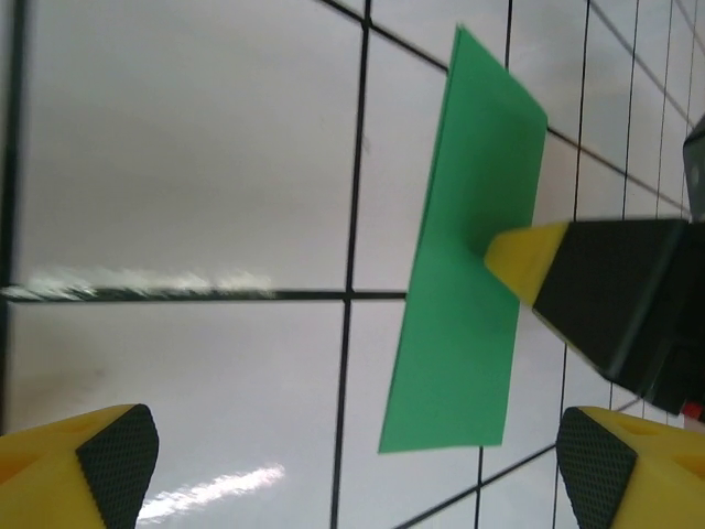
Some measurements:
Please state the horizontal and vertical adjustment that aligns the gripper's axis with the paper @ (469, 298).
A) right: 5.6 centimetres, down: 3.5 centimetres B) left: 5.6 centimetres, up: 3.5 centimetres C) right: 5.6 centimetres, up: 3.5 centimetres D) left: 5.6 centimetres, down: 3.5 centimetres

A

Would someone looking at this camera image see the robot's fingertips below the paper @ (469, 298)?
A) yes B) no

A

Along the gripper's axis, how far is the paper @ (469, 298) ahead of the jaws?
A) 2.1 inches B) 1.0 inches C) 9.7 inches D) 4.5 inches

D

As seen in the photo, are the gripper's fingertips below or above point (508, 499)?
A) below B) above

B

